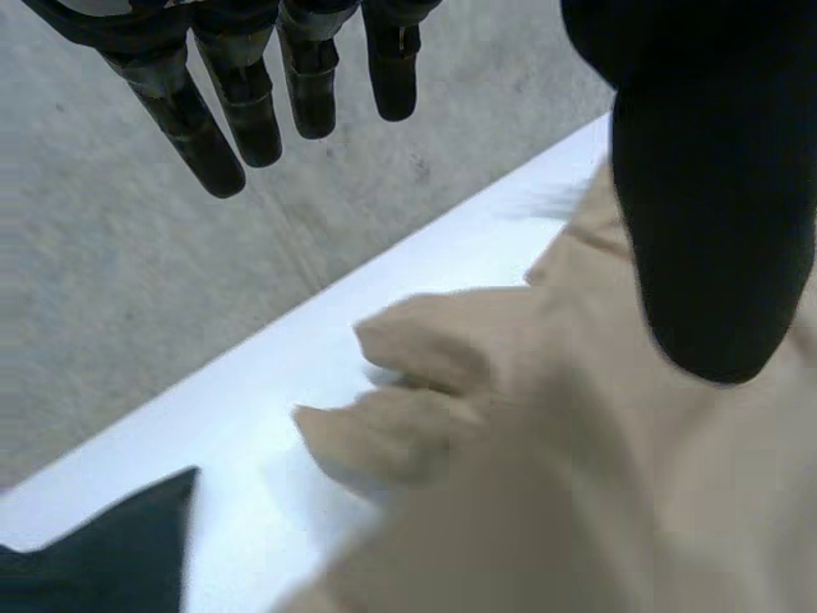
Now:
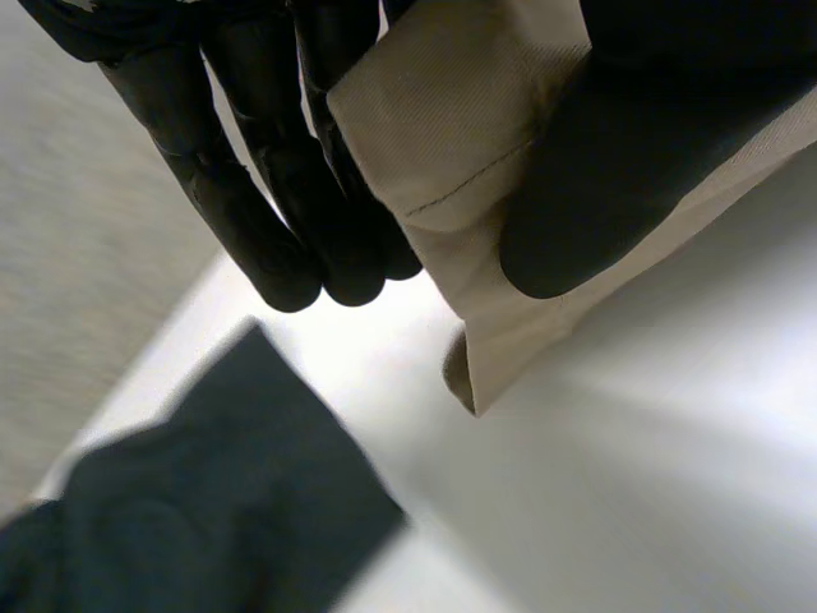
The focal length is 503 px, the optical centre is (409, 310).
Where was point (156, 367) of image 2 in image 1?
[115, 452]
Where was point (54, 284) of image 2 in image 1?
[67, 342]
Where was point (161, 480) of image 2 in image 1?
out of view
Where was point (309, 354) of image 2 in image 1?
[206, 553]
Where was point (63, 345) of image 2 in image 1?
[51, 396]
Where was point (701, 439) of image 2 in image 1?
out of view
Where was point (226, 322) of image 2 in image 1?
[181, 450]
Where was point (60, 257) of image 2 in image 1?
[83, 321]
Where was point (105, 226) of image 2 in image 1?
[132, 306]
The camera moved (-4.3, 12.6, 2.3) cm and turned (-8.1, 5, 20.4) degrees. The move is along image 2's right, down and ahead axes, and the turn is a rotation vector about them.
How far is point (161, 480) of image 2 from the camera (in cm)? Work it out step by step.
Same point in image 1: out of view, so can't triangulate
Depth ~ 27.5 cm
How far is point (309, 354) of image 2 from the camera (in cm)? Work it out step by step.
Same point in image 1: (206, 553)
Lens distortion: small
Without the rotation = (206, 553) rotated by (8.1, -5, -20.4) degrees = (253, 537)
Parallax in y = 537 - 354 = 183 px
Pixels from centre = 537 - 310 = 227 px
Depth = (focal length * move down - pixels from centre * move ahead) / parallax = (503 * 12.6 - 227 * 2.3) / 183 = (6337.8 - 522.1) / 183 = 5815.7 / 183 = 31.8 cm
